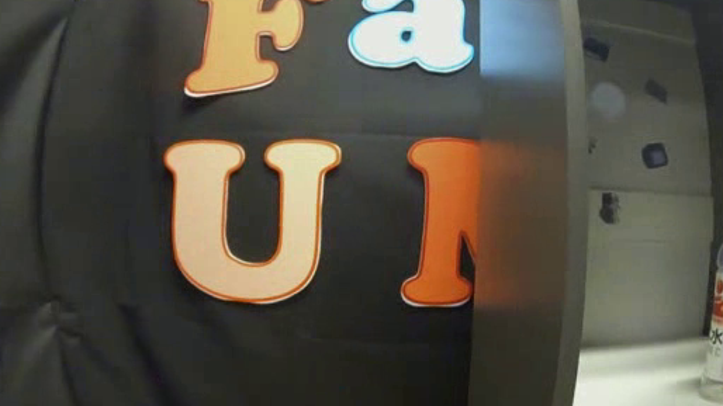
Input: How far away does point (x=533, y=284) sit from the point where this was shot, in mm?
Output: In camera coordinates, point (x=533, y=284) has a depth of 344 millimetres.
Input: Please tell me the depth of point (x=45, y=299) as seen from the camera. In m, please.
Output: Along the camera's viewing axis, point (x=45, y=299) is 0.746 metres out.
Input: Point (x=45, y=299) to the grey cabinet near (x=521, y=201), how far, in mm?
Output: The actual distance between point (x=45, y=299) and the grey cabinet near (x=521, y=201) is close to 912 millimetres.
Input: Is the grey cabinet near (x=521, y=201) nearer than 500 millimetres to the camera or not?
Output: Yes.
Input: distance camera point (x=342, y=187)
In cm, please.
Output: Point (x=342, y=187) sits 70.4 centimetres from the camera.
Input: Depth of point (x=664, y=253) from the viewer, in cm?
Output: Seen from the camera, point (x=664, y=253) lies at a depth of 56.5 centimetres.
